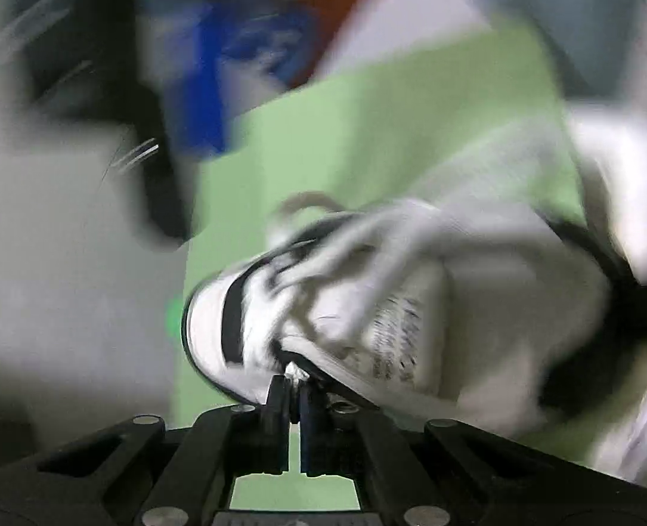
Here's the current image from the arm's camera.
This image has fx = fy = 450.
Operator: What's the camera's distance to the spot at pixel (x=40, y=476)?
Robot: 60 millimeters
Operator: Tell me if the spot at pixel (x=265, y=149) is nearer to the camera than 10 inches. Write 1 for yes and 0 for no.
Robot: 0
